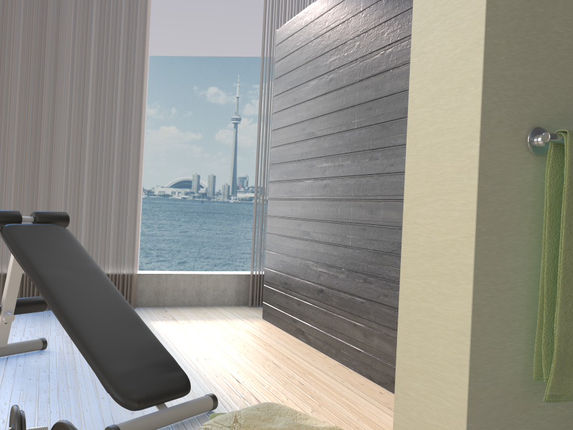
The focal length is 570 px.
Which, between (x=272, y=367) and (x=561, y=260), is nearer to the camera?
(x=561, y=260)

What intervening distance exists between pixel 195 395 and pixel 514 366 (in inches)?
69.8

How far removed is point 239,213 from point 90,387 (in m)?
31.6

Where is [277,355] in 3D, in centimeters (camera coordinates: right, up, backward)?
(-5, -78, -319)

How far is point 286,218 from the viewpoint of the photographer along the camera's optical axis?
3885 millimetres

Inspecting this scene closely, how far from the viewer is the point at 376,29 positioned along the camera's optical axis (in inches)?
114

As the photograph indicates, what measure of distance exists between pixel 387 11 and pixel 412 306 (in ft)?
6.98

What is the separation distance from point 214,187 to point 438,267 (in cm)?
3356

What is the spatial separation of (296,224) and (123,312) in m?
1.55

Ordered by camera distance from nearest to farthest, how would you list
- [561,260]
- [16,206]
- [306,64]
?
[561,260] < [306,64] < [16,206]

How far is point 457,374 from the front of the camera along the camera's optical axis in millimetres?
931

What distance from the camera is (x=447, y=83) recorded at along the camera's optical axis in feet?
3.22

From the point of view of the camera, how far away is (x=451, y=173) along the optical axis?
0.96m

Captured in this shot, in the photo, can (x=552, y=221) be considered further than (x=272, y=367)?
No

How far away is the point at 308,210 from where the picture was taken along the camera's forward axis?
11.7 feet

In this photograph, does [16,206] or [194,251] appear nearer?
[16,206]

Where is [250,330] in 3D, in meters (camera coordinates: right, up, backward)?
(-0.24, -0.77, -3.79)

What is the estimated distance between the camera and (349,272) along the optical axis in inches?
120

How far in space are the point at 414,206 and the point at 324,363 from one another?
2188 millimetres

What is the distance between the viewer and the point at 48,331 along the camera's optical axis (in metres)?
3.46

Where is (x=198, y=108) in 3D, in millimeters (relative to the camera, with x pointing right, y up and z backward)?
(-5316, 6465, -34274)

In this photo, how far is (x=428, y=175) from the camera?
40.2 inches

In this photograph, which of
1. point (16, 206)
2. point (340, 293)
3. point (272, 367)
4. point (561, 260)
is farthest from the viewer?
point (16, 206)
